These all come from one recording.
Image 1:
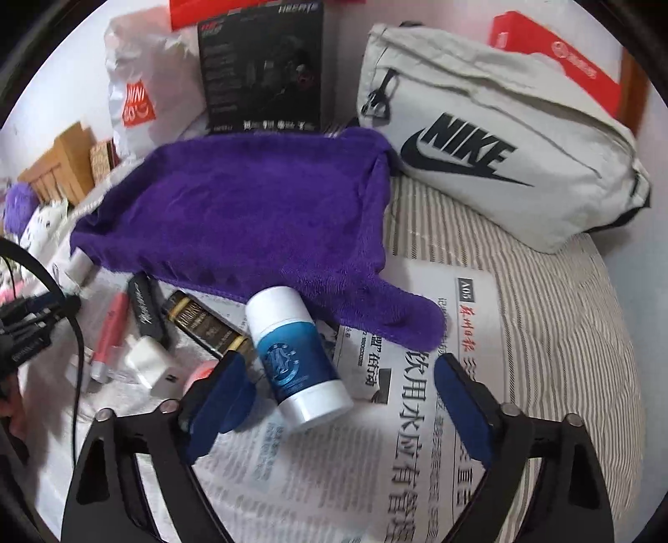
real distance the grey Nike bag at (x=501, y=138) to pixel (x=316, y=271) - 21.4 centimeters
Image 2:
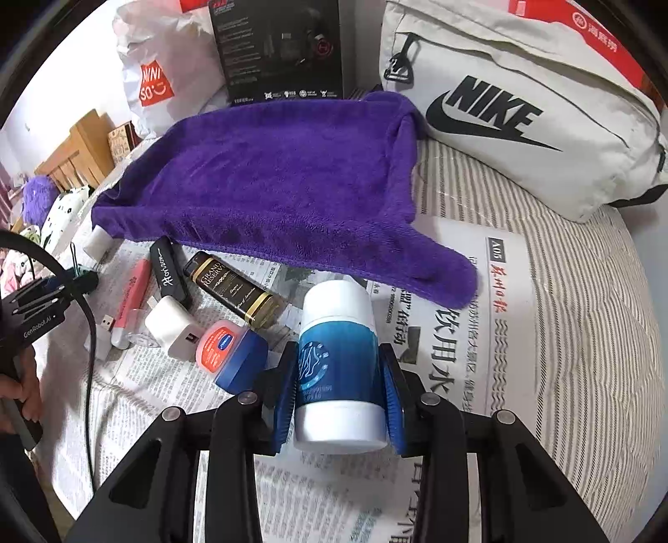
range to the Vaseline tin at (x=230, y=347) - 12.0 centimeters
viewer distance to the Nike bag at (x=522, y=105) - 14.5 centimeters
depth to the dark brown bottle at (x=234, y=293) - 15.1 centimeters
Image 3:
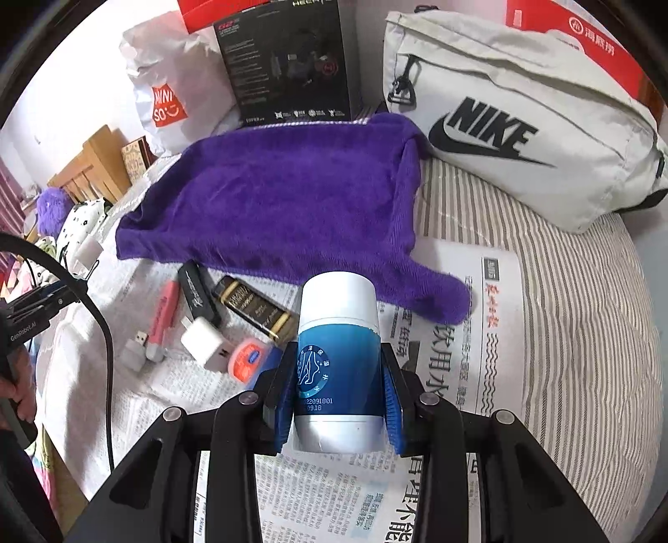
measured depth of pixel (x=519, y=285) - 16.6 centimeters
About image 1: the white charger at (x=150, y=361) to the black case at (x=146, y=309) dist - 5.6 centimeters
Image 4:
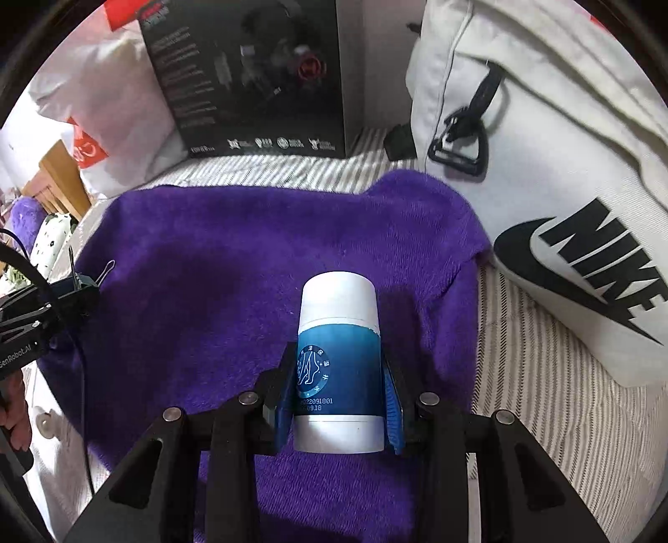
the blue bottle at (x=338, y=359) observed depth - 9.0 centimeters
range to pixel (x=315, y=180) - 22.1 centimeters
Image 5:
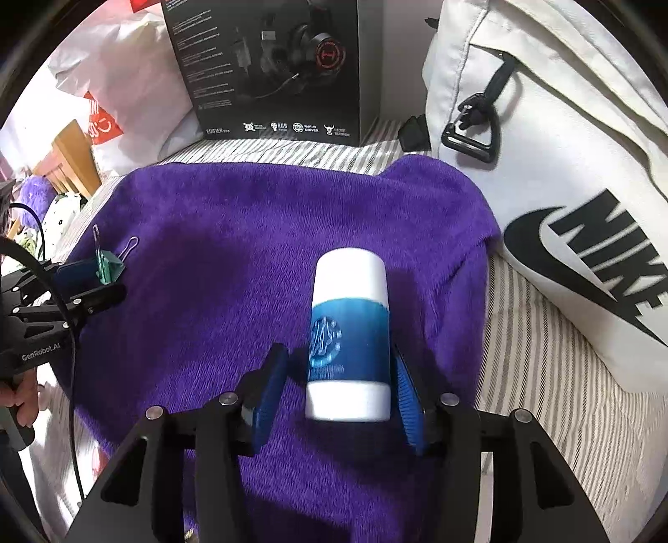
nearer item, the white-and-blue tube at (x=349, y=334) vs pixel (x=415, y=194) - the white-and-blue tube at (x=349, y=334)
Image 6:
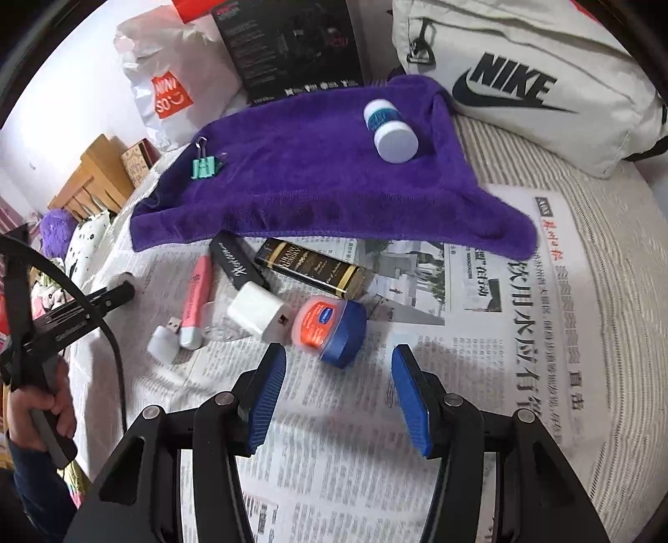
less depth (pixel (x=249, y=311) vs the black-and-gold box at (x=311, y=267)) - pixel (x=249, y=311)
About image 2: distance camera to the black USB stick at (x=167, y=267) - 16.2 centimeters
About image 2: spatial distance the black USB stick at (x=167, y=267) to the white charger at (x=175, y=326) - 6.6 centimeters
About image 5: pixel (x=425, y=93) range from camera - 22.0 centimeters
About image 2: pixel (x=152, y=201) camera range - 22.2 centimeters
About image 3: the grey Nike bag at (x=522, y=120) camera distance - 15.9 centimeters
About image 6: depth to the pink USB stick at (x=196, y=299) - 17.1 centimeters
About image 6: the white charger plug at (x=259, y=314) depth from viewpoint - 13.5 centimeters
